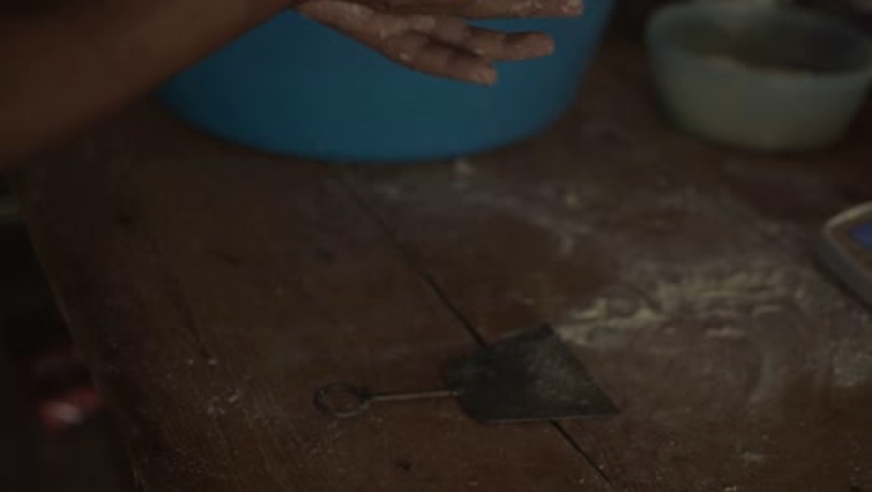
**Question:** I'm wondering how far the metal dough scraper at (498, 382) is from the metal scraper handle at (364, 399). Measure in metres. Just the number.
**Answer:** 0.114

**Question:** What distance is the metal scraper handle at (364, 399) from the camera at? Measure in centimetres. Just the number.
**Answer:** 141.3

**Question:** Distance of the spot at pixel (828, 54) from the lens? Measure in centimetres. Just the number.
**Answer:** 194.6

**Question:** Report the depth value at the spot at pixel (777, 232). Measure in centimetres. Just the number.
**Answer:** 171.6

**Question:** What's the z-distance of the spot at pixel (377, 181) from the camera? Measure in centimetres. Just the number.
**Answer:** 175.7

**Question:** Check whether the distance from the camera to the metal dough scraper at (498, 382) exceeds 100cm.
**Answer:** Yep.

